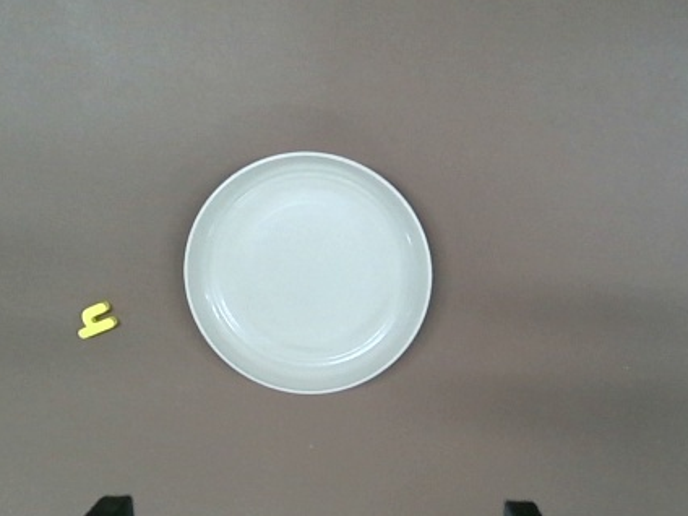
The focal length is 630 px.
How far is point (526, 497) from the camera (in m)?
0.571
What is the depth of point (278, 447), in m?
0.565
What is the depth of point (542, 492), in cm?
56.9
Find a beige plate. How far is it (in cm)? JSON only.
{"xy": [309, 270], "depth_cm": 52.2}
